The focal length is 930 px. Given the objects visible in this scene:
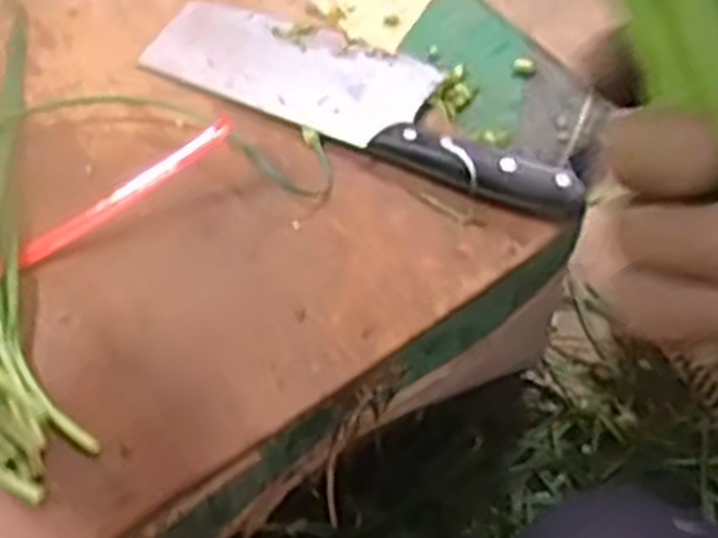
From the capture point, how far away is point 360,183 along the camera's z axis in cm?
54.1

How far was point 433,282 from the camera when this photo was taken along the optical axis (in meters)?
0.51

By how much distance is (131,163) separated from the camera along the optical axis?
541 mm

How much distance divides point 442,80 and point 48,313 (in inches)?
10.75

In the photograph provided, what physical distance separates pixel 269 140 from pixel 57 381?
0.19 m

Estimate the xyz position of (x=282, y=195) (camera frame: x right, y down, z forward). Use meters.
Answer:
(-0.045, -0.040, 0.533)

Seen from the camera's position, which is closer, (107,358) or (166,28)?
(107,358)

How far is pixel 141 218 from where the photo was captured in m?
0.52

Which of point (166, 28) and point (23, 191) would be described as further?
point (166, 28)

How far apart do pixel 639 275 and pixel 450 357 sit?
399 mm

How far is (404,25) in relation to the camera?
641 mm

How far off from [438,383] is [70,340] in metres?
0.28

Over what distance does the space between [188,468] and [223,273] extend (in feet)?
0.38

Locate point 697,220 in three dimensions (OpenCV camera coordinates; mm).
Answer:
(84, -11, 249)

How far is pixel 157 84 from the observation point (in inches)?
22.86

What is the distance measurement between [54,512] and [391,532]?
35.0 centimetres

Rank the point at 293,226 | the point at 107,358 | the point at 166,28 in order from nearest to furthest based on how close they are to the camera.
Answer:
1. the point at 107,358
2. the point at 293,226
3. the point at 166,28

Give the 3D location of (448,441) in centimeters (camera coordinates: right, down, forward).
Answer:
(7.6, 15.4, 82.1)

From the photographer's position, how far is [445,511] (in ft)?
2.52

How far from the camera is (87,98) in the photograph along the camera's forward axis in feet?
1.88

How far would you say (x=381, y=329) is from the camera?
489mm

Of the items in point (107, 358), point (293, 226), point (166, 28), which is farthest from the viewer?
point (166, 28)
